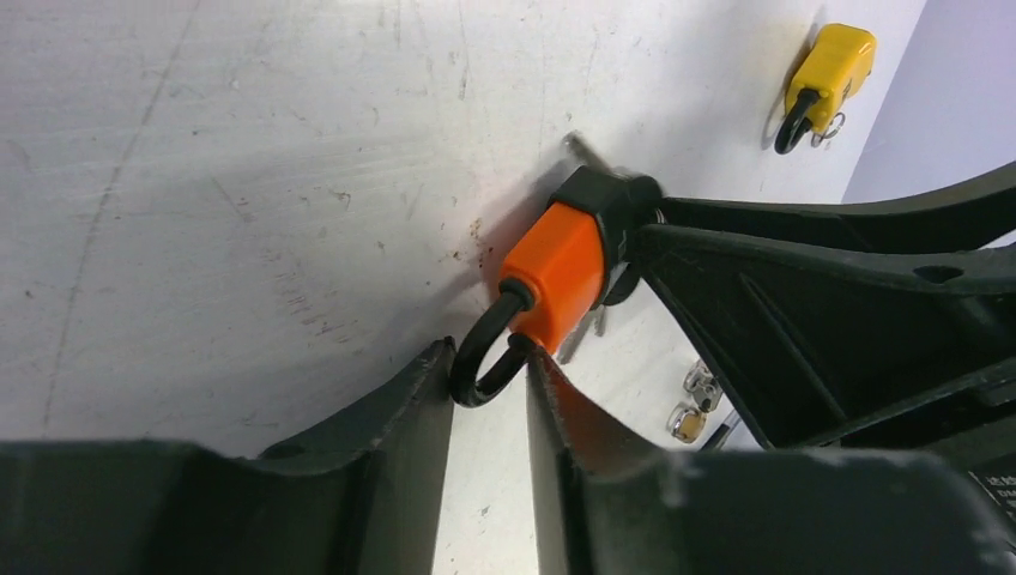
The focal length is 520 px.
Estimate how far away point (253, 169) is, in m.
0.090
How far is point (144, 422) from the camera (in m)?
0.095
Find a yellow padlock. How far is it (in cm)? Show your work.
Pixel: (827, 77)
Endpoints: (791, 74), (843, 103)
Size in the image = sqrt((843 - 791)^2 + (103 - 74)^2) = 60 px
Physical size ≈ 3.2 cm
Distance = focal length * physical size / size in the image = 520 * 3.2 / 60 = 27.7 cm
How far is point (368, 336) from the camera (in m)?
0.127
